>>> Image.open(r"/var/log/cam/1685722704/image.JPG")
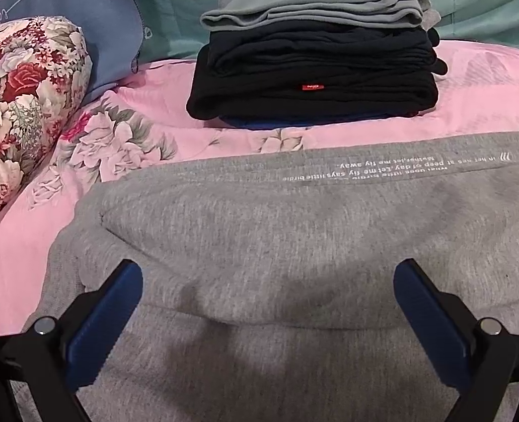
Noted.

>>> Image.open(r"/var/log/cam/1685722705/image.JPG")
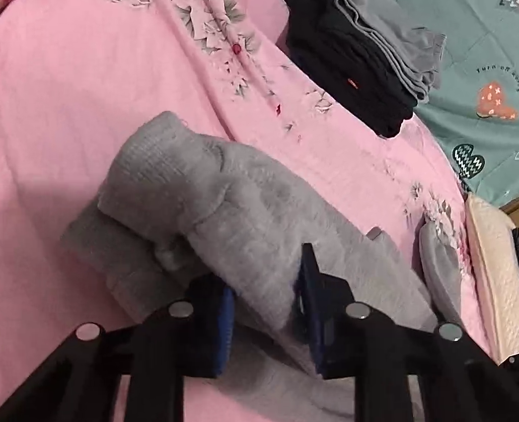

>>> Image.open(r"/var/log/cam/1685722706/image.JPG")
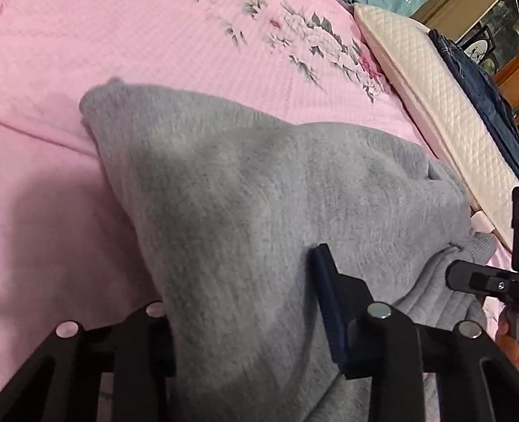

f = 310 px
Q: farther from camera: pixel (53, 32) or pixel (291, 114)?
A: Measured from the camera, the farther of pixel (53, 32) and pixel (291, 114) is pixel (291, 114).
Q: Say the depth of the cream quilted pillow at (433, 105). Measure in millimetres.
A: Seen from the camera, the cream quilted pillow at (433, 105) lies at a depth of 537 mm.
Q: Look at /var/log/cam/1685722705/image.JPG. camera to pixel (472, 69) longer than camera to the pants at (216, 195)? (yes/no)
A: yes
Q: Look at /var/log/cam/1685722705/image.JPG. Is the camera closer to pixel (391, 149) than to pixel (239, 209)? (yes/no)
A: no
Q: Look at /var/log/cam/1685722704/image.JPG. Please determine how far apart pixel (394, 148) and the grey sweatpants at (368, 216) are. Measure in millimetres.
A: The direct distance between pixel (394, 148) and the grey sweatpants at (368, 216) works out to 98 mm.
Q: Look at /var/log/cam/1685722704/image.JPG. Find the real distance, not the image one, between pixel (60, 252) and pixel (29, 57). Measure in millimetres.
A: The 3D distance between pixel (60, 252) and pixel (29, 57) comes to 332 mm.
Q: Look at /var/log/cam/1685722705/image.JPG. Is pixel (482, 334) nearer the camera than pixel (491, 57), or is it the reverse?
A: Of pixel (482, 334) and pixel (491, 57), the camera is closer to pixel (491, 57).
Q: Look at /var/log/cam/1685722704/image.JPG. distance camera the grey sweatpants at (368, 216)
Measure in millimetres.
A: Measured from the camera, the grey sweatpants at (368, 216) is 193 mm away.
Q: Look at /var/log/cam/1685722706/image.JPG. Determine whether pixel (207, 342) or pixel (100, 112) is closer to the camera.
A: Out of pixel (207, 342) and pixel (100, 112), closest to the camera is pixel (207, 342).
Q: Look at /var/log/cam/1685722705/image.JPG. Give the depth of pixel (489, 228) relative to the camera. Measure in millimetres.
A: The camera sees pixel (489, 228) at a depth of 689 mm.
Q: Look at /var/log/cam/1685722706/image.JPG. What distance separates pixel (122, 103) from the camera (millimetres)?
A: Measured from the camera, pixel (122, 103) is 157 mm away.
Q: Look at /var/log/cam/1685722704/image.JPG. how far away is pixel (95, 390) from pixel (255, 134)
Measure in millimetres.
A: Going straight from pixel (255, 134) to pixel (95, 390) covers 256 mm.
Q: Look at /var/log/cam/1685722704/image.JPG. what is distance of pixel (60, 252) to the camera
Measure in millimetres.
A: Relative to the camera, pixel (60, 252) sits at a depth of 201 mm.
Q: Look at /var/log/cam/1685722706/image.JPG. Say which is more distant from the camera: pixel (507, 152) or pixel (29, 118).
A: Of the pair pixel (507, 152) and pixel (29, 118), the one farther out is pixel (507, 152).
